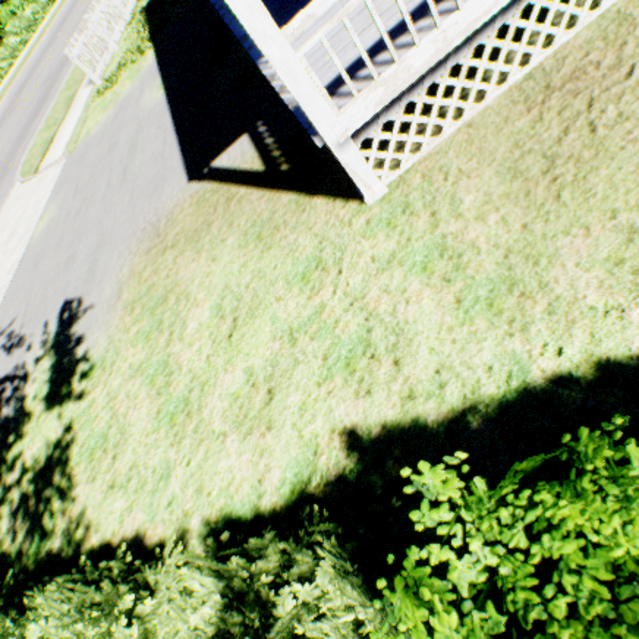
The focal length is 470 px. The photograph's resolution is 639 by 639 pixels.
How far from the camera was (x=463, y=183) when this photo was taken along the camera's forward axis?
16.5 feet

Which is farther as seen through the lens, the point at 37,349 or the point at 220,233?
the point at 37,349

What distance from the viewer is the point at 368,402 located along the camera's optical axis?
433cm

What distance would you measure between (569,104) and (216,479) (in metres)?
5.34

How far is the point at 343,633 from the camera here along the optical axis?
281cm

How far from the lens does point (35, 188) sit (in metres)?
14.9

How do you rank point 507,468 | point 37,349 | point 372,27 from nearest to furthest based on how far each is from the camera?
point 507,468
point 372,27
point 37,349

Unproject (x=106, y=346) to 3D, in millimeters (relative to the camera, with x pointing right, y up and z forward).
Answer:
(-3351, -457, 7725)

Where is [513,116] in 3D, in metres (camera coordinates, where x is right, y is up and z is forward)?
(2.16, 2.22, 5.12)

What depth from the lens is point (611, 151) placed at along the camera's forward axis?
4.18 meters

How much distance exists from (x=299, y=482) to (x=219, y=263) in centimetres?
382

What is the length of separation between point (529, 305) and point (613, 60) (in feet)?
9.58

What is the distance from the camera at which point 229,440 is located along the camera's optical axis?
512 centimetres

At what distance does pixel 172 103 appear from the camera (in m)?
12.0

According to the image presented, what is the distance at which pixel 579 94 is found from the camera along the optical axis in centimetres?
474

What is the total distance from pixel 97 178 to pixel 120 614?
1100 cm

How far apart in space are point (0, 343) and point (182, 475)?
7.34 meters

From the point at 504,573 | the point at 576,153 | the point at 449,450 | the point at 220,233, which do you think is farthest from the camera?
the point at 220,233

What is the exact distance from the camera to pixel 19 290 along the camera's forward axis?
11.3 meters

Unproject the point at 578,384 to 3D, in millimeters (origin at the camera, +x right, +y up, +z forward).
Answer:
(1937, -492, 3340)

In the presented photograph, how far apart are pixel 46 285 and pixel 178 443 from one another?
6.87 meters

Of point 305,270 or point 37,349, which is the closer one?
point 305,270

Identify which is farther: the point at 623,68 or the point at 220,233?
the point at 220,233
